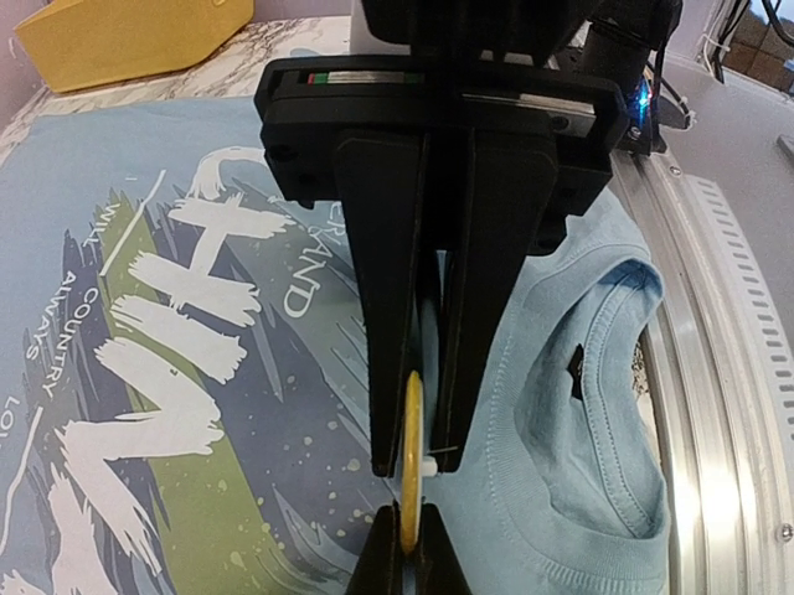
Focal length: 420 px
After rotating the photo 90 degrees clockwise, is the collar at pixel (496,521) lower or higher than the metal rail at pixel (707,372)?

Higher.

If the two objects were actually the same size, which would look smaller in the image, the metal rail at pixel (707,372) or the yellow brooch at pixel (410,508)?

The metal rail.

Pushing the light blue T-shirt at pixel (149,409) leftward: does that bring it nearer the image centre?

No.

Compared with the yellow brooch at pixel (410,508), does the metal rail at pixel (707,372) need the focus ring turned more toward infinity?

Yes.

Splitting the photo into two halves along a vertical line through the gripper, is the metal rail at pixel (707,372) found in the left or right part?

Right.

